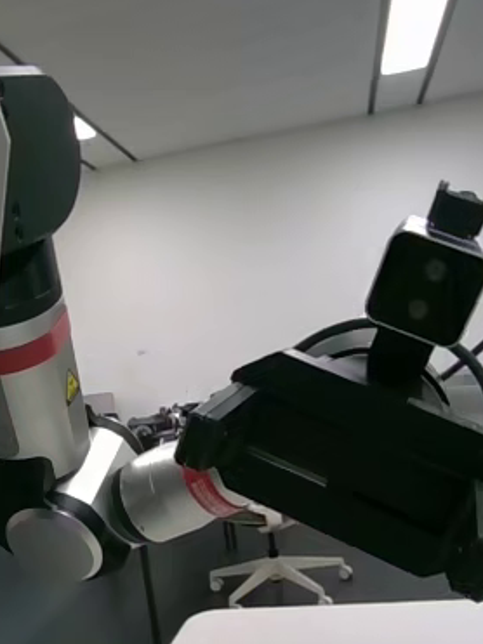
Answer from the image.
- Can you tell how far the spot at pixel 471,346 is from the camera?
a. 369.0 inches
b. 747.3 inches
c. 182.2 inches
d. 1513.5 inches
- c
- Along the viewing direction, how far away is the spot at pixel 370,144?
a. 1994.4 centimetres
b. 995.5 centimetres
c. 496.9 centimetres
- c
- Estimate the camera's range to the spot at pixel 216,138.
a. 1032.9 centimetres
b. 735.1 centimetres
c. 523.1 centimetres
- c
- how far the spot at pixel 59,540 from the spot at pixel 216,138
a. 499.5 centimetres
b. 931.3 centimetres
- a
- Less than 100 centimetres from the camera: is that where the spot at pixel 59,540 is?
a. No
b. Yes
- b
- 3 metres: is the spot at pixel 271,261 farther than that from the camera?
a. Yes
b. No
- a
